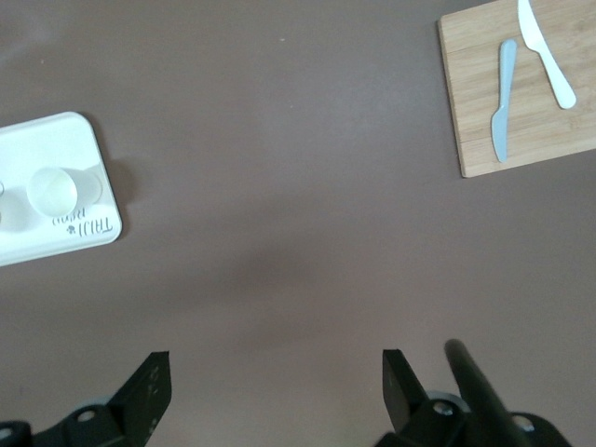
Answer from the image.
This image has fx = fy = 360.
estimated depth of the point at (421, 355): 63.6 cm
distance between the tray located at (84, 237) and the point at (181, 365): 28.6 cm
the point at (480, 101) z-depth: 54.3 cm
